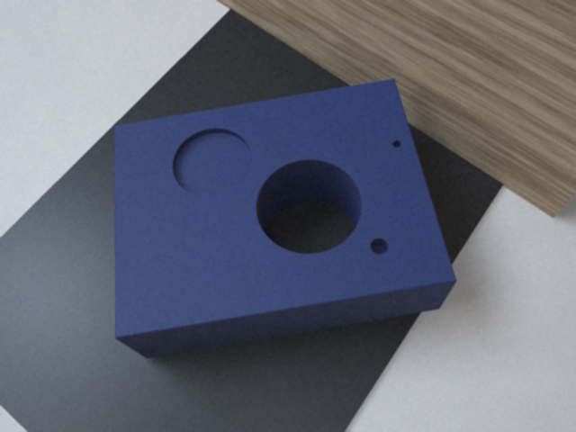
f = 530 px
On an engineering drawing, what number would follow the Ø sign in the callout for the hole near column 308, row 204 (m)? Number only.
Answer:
0.05
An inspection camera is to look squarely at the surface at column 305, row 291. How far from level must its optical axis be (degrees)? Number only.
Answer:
90
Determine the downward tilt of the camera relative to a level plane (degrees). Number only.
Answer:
64
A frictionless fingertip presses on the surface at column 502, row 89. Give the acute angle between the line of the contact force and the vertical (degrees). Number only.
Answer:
90
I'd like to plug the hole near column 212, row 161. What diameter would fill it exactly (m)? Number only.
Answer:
0.04
